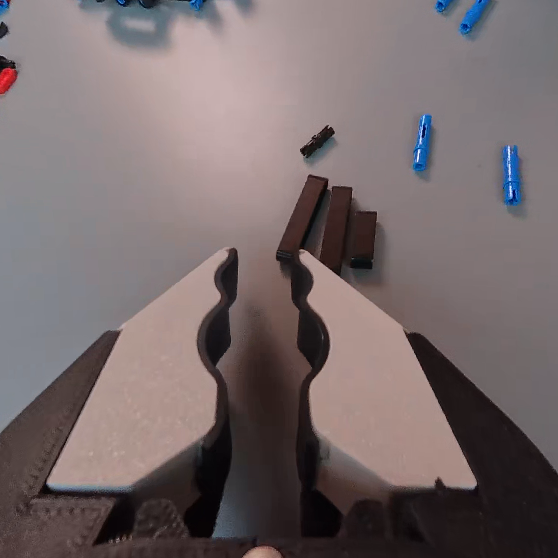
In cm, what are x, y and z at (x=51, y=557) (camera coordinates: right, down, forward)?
(-3.1, 3.7, 5.3)

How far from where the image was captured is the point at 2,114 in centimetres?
22.6

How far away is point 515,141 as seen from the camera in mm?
165

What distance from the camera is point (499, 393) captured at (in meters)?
0.13

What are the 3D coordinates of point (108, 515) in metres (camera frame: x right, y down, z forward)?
(-0.025, 0.035, 0.058)

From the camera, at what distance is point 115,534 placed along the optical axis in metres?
0.06

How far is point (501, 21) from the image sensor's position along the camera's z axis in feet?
0.61

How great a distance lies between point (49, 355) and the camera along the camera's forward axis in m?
0.17

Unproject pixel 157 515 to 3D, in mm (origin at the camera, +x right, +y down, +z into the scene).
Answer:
(-18, 34, 57)

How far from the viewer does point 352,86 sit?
0.19 meters

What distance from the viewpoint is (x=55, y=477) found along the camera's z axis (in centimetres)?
6.2

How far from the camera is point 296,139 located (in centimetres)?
18.5
